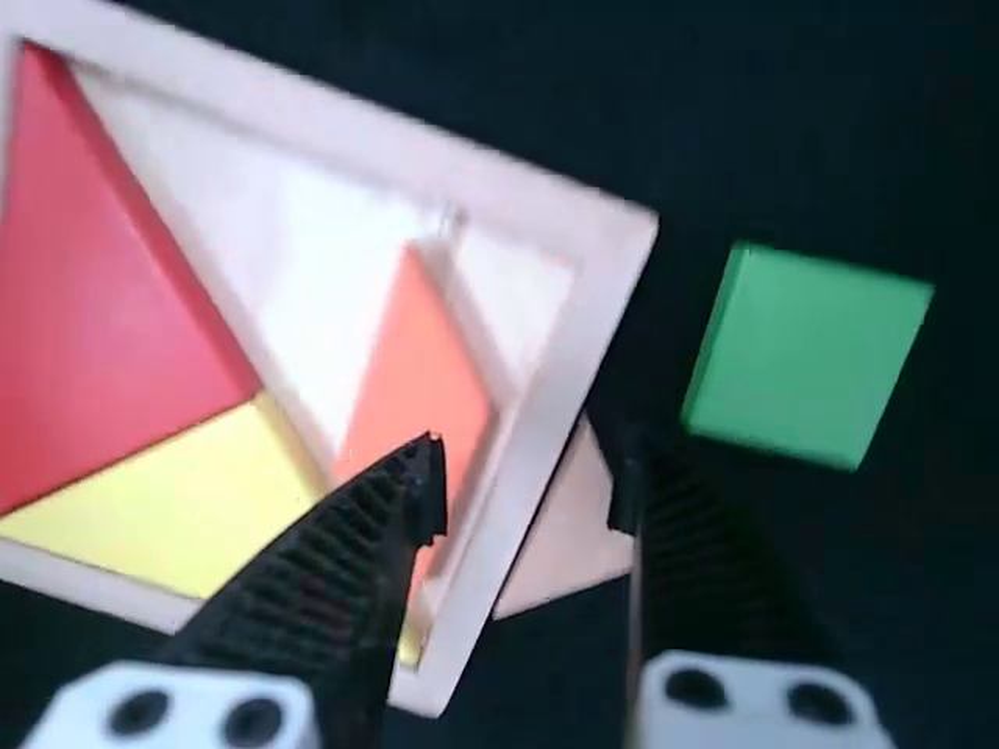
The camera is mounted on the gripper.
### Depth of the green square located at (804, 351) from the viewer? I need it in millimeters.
The camera sees the green square located at (804, 351) at a depth of 135 millimeters.

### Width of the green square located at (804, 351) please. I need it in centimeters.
The span of the green square located at (804, 351) from edge to edge is 3.7 centimeters.

